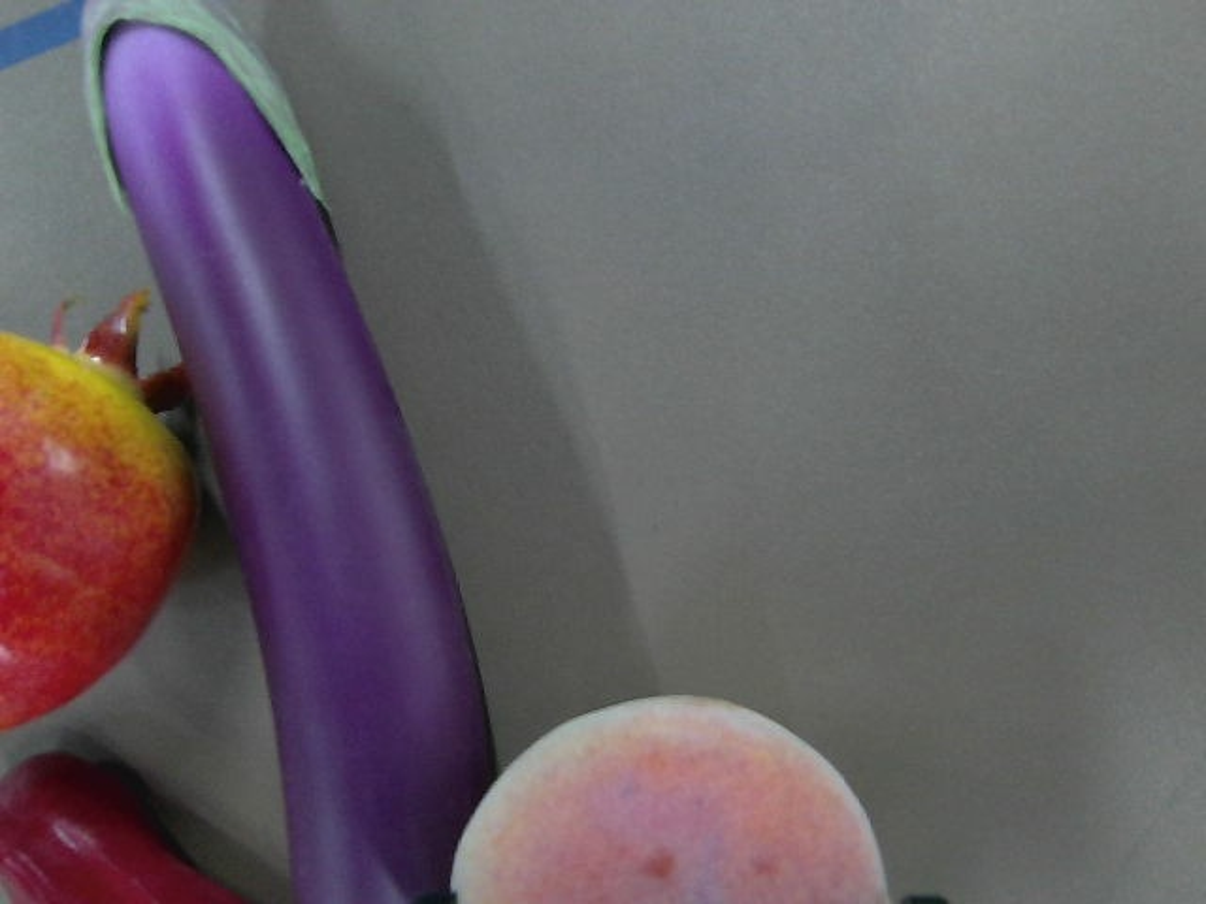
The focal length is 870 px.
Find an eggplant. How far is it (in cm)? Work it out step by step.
Position in the image: (362, 626)
Edge pixels: (217, 473), (403, 425)
Apparent size = sqrt((403 - 217)^2 + (473 - 425)^2) = 192 px
True size ≈ 3.8 cm
Depth = focal length * true size / apparent size = 870 * 3.8 / 192 = 17.2 cm
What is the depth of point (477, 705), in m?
0.178
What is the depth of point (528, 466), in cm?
19.6
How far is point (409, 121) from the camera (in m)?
0.200
